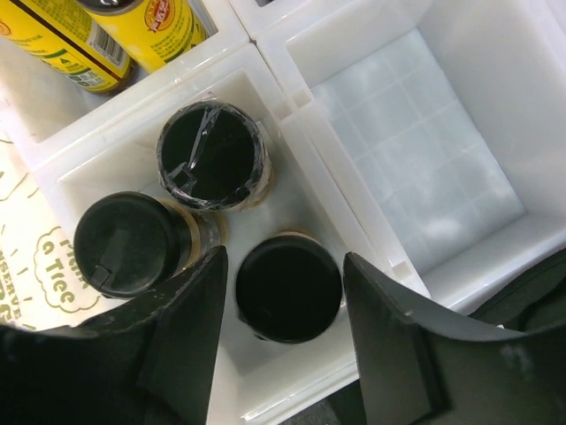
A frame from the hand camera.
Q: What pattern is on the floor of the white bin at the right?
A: A grid of squares
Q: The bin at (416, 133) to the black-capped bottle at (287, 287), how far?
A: I'd say 15.6 cm.
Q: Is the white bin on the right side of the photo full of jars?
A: No, it's empty
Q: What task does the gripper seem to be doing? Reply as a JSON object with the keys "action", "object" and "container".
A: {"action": "picking up or placing", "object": "black-lidded jar", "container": "white plastic bin"}
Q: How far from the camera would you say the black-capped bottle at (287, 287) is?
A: Around 12.7 cm.
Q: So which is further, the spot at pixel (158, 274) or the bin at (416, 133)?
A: Farther: the bin at (416, 133)
